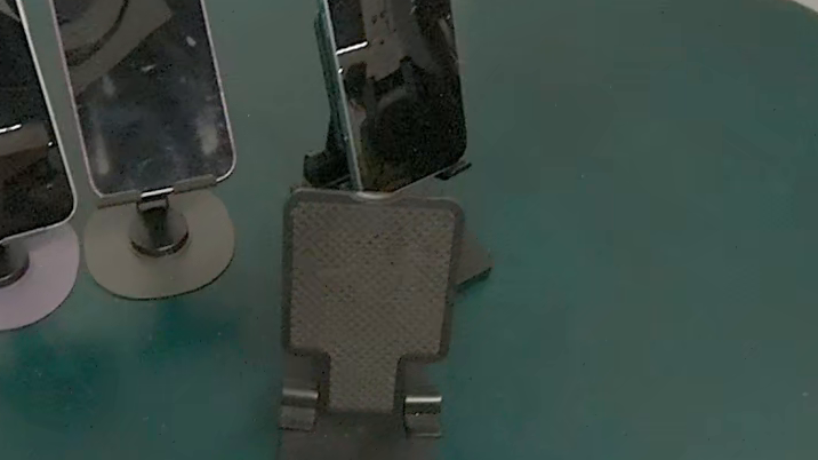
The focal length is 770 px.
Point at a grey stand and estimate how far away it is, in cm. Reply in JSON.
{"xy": [163, 242], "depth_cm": 42.5}
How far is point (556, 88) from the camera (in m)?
0.542
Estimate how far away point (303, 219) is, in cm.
28.8
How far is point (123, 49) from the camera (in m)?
0.366
